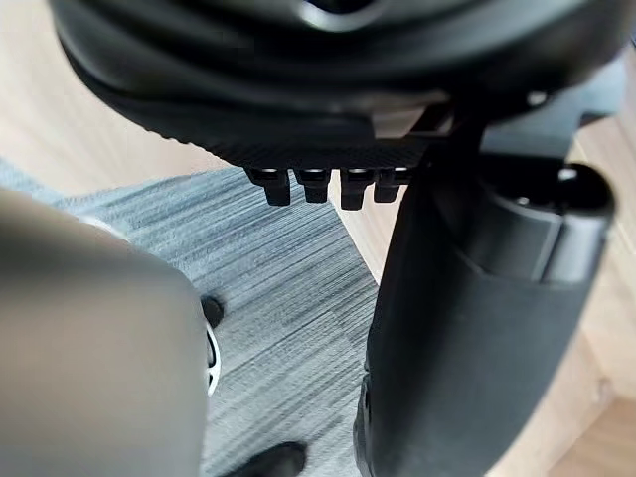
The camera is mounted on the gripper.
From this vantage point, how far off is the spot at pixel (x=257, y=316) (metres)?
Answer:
0.581 metres.
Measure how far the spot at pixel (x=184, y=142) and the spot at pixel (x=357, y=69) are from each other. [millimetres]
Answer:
42 millimetres.
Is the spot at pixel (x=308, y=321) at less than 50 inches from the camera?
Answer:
Yes.
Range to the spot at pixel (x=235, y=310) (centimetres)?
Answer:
57.2 centimetres.
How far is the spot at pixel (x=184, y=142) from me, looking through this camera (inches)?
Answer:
2.6 inches.
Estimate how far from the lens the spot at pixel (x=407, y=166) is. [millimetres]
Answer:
75 millimetres.
